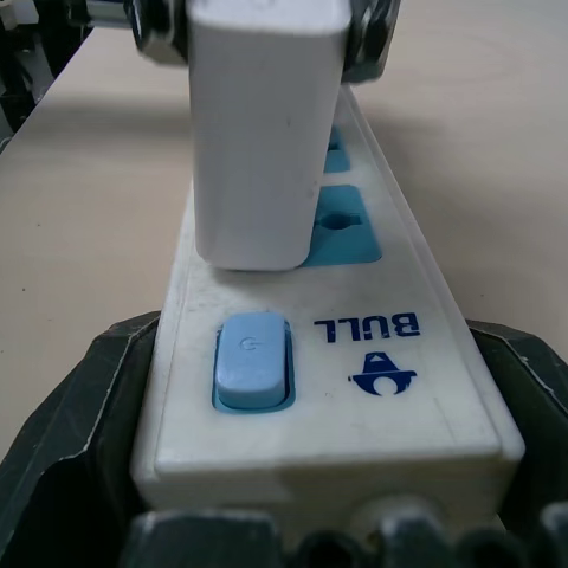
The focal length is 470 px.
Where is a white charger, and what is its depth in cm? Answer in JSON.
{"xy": [264, 131], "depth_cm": 7.0}
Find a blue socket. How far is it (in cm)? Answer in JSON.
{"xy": [349, 226], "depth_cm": 10.1}
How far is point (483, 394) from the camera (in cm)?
6.7
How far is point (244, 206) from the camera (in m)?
0.080
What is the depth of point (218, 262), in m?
0.088
